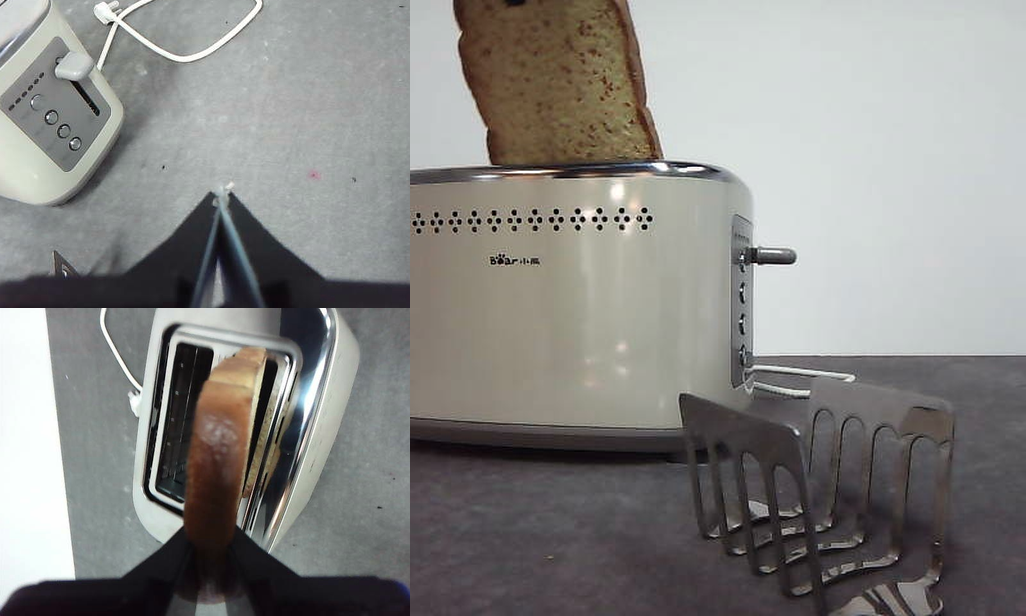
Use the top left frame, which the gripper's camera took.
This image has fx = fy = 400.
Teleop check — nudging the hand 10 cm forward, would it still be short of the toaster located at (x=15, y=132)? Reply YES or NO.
YES
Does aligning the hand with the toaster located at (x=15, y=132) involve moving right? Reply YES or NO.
NO
